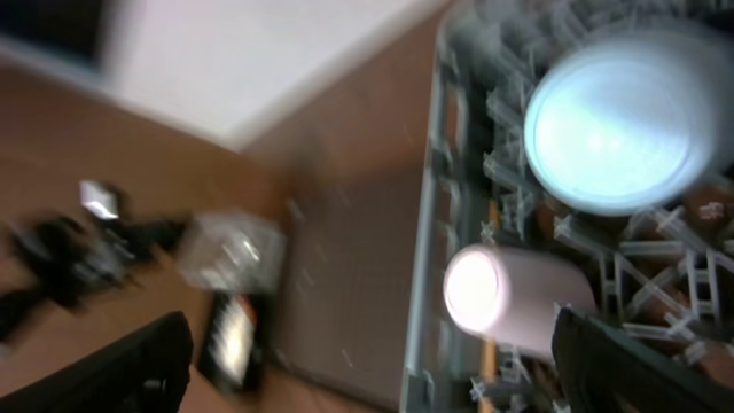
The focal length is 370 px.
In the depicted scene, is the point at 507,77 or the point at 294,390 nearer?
the point at 507,77

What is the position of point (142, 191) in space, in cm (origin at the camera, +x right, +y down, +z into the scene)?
(-63.4, -3.9, 106.3)

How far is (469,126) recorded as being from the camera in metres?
0.351

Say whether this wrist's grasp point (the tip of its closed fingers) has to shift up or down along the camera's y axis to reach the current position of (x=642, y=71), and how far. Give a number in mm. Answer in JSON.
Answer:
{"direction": "up", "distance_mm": 103}

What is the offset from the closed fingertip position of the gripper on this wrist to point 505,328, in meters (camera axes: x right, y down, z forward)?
(0.089, 0.043, 0.137)

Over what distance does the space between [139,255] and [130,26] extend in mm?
524

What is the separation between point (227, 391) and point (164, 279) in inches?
19.02

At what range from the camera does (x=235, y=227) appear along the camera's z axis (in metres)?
0.724

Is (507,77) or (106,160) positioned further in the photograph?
(106,160)

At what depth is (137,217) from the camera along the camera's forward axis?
104.0 centimetres

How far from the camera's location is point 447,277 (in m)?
0.266

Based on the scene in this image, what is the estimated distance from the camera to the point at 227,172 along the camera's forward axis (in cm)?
113.7

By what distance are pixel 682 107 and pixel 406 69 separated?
412 millimetres

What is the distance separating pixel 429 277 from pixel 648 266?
149 mm

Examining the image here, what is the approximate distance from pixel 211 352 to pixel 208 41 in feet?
2.175

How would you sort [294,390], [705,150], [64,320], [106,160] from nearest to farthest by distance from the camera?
[705,150], [294,390], [64,320], [106,160]

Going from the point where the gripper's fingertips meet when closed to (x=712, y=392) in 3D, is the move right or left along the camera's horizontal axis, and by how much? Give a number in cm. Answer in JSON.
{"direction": "right", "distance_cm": 5.6}

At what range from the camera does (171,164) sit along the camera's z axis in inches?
44.20

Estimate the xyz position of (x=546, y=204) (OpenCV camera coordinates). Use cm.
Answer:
(15.9, 0.0, 32.3)

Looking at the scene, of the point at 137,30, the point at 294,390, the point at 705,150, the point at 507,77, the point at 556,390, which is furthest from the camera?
the point at 137,30

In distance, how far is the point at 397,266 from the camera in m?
0.452

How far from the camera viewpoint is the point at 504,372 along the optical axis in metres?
0.304

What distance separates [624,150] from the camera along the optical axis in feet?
0.674

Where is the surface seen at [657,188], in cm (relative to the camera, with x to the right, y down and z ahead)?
(16.0, -0.9, 20.0)

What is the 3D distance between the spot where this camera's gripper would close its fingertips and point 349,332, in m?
0.417

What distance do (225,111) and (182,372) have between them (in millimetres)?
1035

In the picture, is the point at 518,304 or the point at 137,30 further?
the point at 137,30
